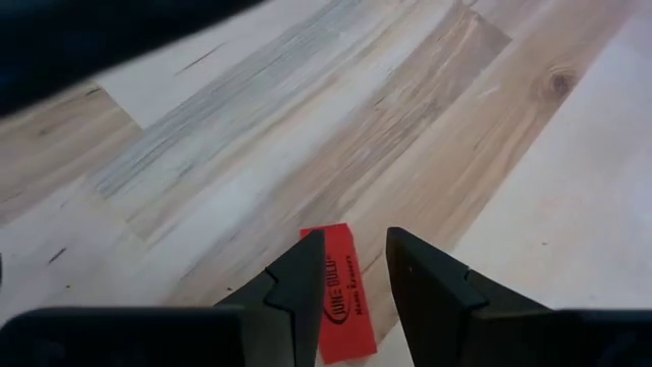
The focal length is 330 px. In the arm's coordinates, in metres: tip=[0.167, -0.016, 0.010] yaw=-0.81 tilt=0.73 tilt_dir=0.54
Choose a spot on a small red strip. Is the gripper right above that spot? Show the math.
Small red strip: pixel (341, 291)
Spot straight below the gripper: (343, 254)
Error right in the image ~ 0.000 m
Error up in the image ~ -0.013 m
Image right, in the arm's axes = (cos(yaw), sin(yaw)) = (cos(-0.81), sin(-0.81)) = (0.689, -0.724)
Image up, in the arm's axes = (-sin(yaw), cos(yaw)) = (0.724, 0.689)
Move = error right * image right + error up * image up = 0.000 * (0.689, -0.724) + (-0.013) * (0.724, 0.689) = (-0.009, -0.009) m
Goal = tip + move = (0.167, -0.016) + (-0.009, -0.009) = (0.158, -0.025) m
Length of the move = sqrt((-0.009)**2 + (-0.009)**2) = 0.013 m
Lined up (within 0.02 m)? 0.013 < 0.02, so yes
